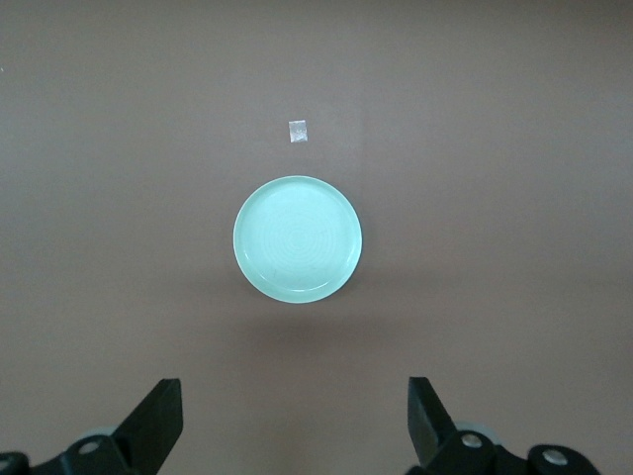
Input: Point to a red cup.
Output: I can't answer that: there isn't a red cup in the photo.
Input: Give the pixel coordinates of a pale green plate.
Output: (298, 239)
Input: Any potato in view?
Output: No
